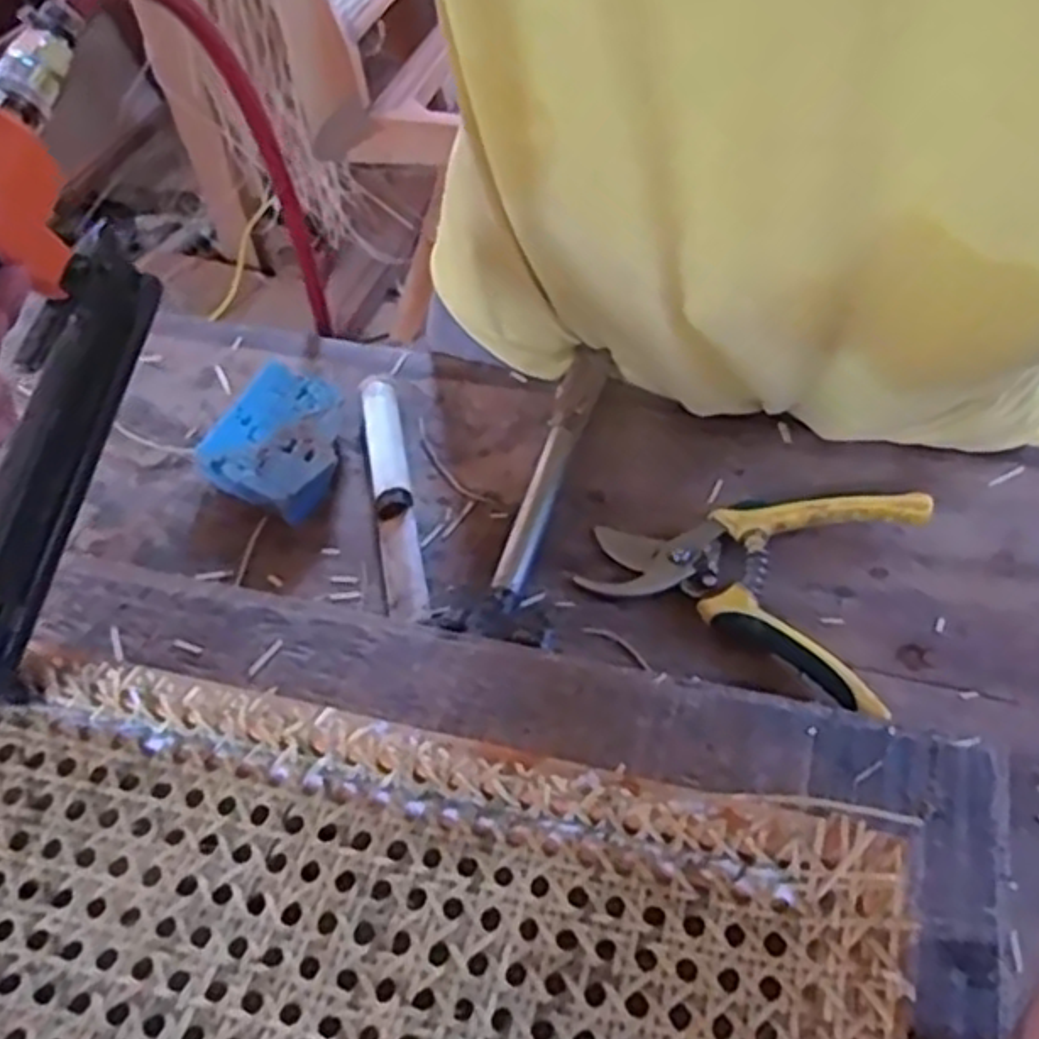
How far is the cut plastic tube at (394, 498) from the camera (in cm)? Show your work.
Edge pixels: (377, 376), (410, 621)
True size across the view ≈ 14.5 cm
Size in the image = √((410 - 377)² + (621 - 376)²) = 247 px
Focal length ≈ 980 px
Depth = focal length × true size / size in the image = 980 × 14.5 / 247 = 57.5 cm
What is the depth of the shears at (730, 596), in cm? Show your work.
Edge pixels: (596, 526), (923, 524)
True size across the view ≈ 17.7 cm
Size in the image = √((923 - 596)² + (526 - 524)²) = 327 px
Depth = focal length × true size / size in the image = 980 × 17.7 / 327 = 53.0 cm
